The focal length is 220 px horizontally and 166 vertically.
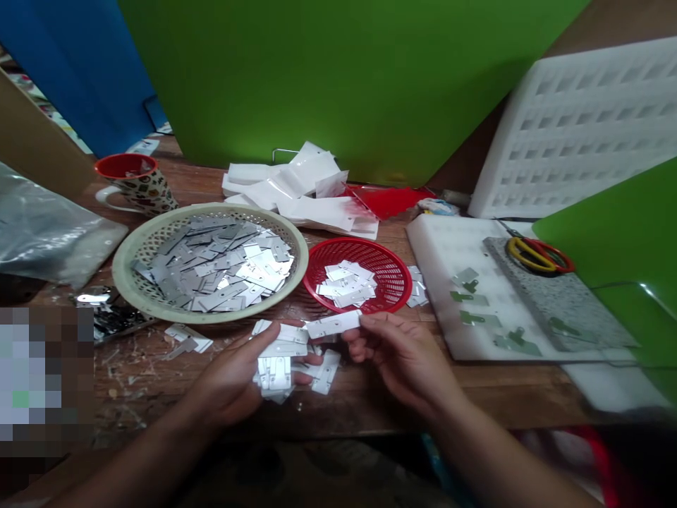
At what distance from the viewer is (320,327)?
0.805 ft

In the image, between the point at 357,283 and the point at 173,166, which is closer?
the point at 357,283

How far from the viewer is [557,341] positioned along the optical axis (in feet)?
1.130

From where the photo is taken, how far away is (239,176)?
442 millimetres

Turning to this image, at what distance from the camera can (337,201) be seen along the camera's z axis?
454 millimetres

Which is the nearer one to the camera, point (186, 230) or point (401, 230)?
point (186, 230)

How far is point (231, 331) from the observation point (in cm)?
30.6

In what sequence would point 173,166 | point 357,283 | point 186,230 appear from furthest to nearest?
point 173,166
point 357,283
point 186,230

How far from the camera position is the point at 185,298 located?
0.862 ft

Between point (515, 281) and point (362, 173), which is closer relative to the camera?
point (515, 281)

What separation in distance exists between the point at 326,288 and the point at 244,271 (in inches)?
5.54

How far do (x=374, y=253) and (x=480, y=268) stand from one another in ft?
0.612

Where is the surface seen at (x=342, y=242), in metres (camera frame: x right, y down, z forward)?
(0.006, -0.026, 0.377)

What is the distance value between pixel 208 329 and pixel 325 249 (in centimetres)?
23.7

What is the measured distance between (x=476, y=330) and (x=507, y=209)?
39.1 centimetres

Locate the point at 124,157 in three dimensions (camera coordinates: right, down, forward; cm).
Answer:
(-32.9, -19.8, 30.4)

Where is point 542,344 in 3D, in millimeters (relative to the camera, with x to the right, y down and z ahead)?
(279, 165, 345)

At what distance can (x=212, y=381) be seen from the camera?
19.3 cm

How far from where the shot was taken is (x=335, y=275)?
0.391 meters

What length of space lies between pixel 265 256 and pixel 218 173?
360 millimetres

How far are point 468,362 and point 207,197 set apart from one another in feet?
2.020

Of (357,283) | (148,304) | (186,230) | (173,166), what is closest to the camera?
(148,304)

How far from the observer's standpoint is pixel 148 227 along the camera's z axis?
272 millimetres
